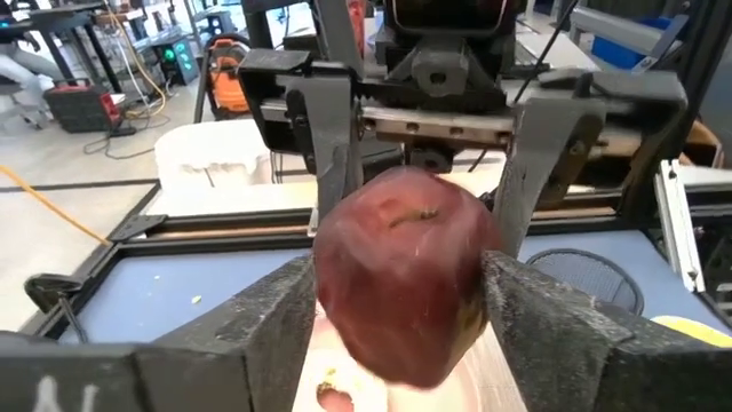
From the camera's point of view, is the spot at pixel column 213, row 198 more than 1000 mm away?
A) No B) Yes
A)
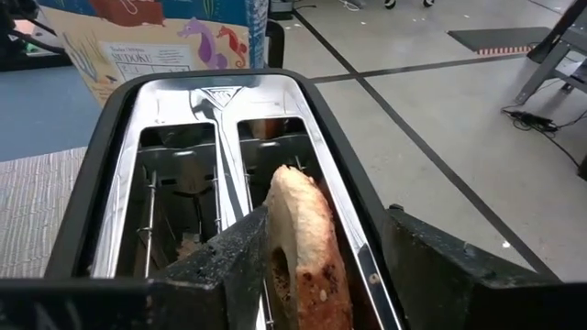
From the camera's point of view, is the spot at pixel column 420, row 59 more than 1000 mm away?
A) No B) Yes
B)
